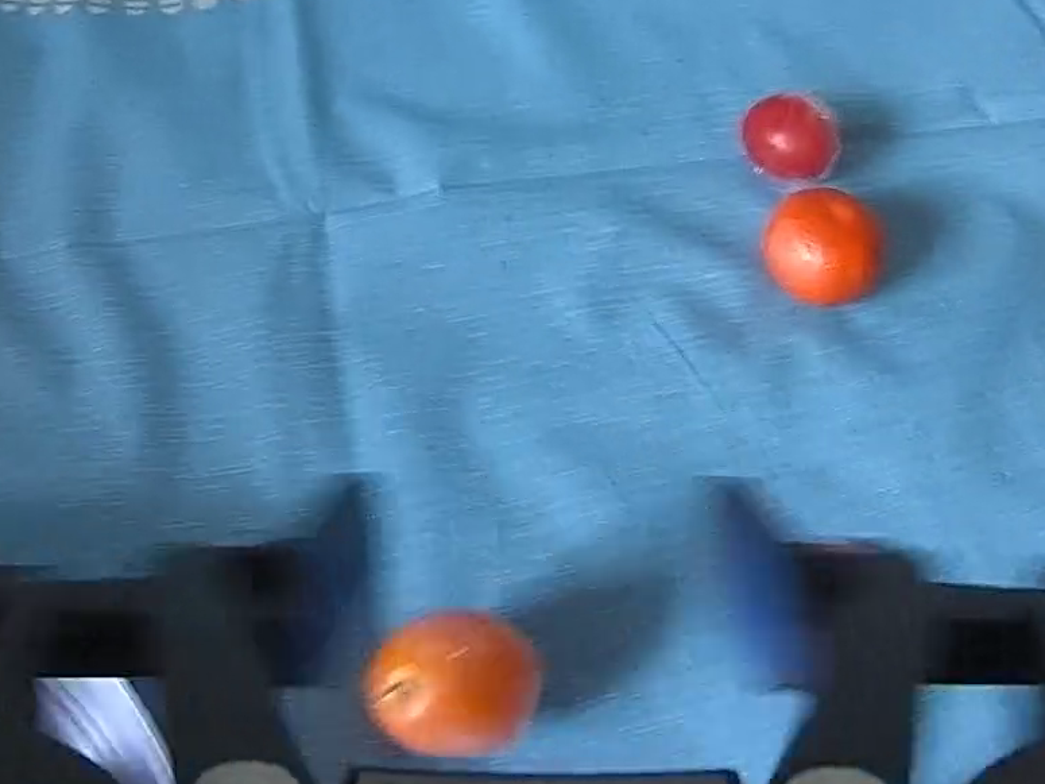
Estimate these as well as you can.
The red fruit at (789,136) measures 32 mm across.
The distance from the camera to the red fruit at (789,136) is 320 mm.
